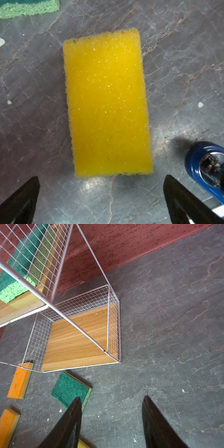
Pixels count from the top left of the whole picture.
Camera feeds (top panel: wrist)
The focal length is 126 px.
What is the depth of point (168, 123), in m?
0.121
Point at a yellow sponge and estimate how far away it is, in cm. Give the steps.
Pixel: (107, 103)
Edge pixels: (68, 108), (146, 100)
Size in pixels = sqrt((146 - 68)^2 + (108 - 100)^2) = 78 px
True size: about 7.4 cm
Distance from the camera = focal length * true size / size in pixels = 126 * 7.4 / 78 = 12.0 cm
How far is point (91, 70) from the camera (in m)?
0.113
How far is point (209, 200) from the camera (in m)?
0.117
